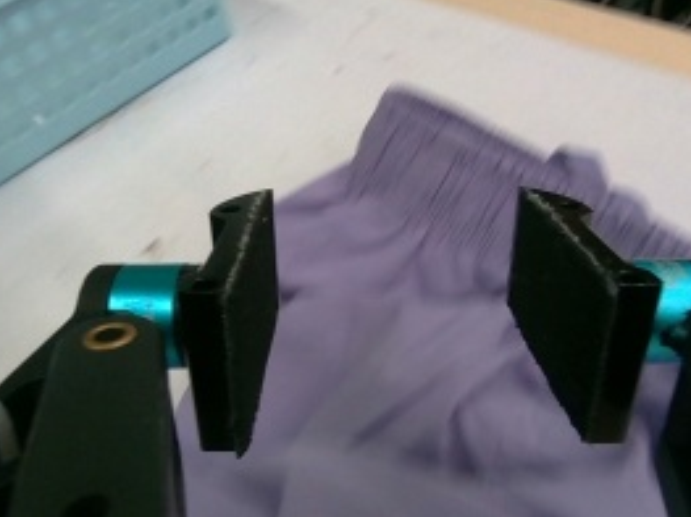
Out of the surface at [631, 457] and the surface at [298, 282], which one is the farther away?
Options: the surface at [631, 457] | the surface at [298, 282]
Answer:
the surface at [298, 282]
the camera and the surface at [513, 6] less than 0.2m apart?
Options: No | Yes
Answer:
No
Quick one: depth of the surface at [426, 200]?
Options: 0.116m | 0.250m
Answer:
0.250m
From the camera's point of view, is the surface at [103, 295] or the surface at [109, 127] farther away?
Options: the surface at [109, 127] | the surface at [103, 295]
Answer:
the surface at [109, 127]
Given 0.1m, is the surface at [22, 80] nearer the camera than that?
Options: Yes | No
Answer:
No
